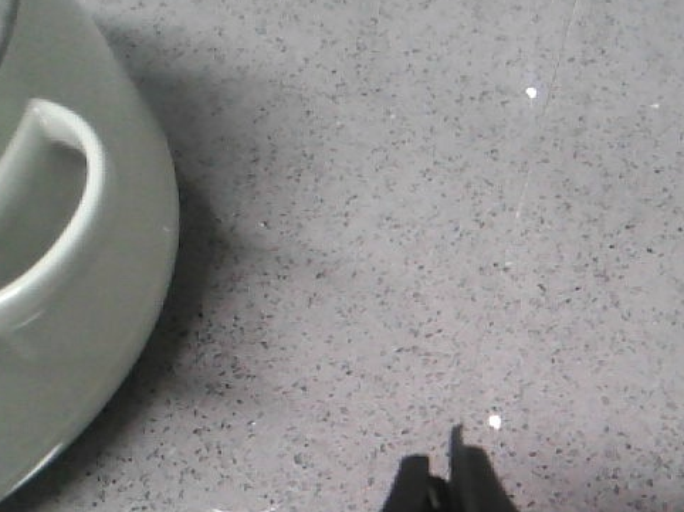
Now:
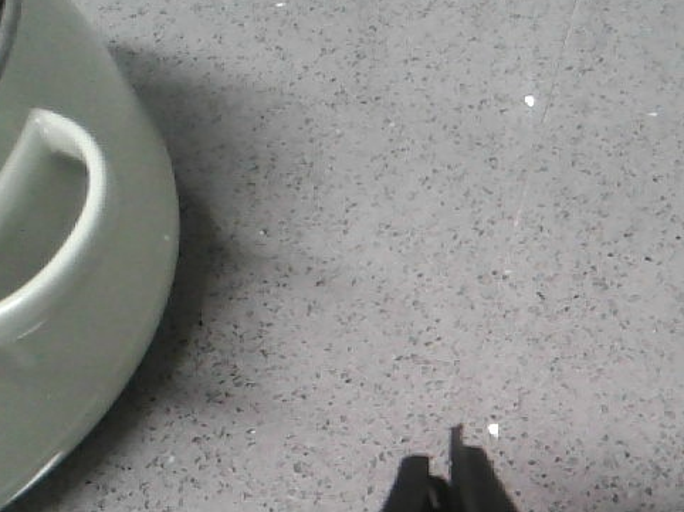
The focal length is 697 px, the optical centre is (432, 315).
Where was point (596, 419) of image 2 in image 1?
[597, 410]
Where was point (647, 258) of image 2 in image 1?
[649, 250]
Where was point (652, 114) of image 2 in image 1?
[653, 105]
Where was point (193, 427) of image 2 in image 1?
[194, 419]
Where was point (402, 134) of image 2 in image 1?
[403, 125]
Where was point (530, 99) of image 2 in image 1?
[531, 91]
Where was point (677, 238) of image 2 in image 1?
[679, 230]
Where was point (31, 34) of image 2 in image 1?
[30, 23]
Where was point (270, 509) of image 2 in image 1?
[271, 501]
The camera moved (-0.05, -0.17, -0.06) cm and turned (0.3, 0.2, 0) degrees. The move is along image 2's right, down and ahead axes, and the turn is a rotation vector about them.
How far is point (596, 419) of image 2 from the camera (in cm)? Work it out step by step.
In image 1: (597, 410)
Lens distortion: small
Corrected for the turn = (597, 410) rotated by (-0.3, -0.2, 0) degrees = (595, 414)
Shift in y = 414 - 419 = -5 px, too small to triangulate
Depth by eye: about 27.1 cm
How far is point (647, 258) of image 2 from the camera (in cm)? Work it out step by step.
In image 1: (649, 250)
Lens distortion: small
Corrected for the turn = (649, 250) rotated by (-0.3, -0.2, 0) degrees = (646, 254)
Shift in y = 254 - 258 = -4 px, too small to triangulate
Depth by eye: about 30.1 cm
